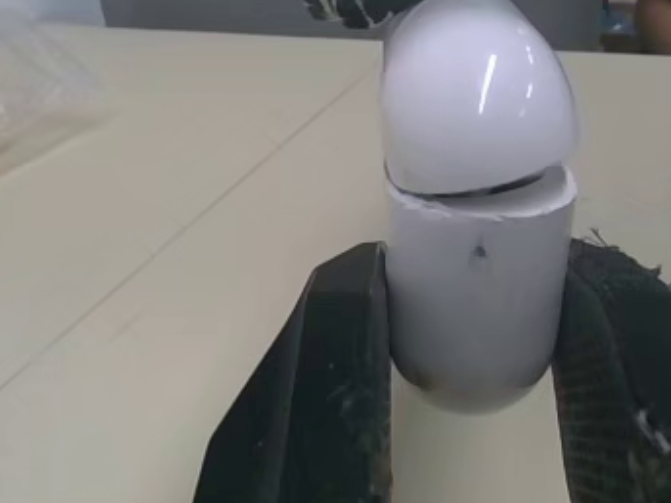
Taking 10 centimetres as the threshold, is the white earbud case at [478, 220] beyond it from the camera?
nope
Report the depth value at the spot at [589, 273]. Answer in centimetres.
~7.8 centimetres
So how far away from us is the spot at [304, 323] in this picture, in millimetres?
~78 millimetres
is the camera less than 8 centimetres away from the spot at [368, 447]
yep
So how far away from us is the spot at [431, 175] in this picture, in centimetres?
~7.4 centimetres
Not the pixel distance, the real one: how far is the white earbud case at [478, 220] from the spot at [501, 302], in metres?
~0.010 metres
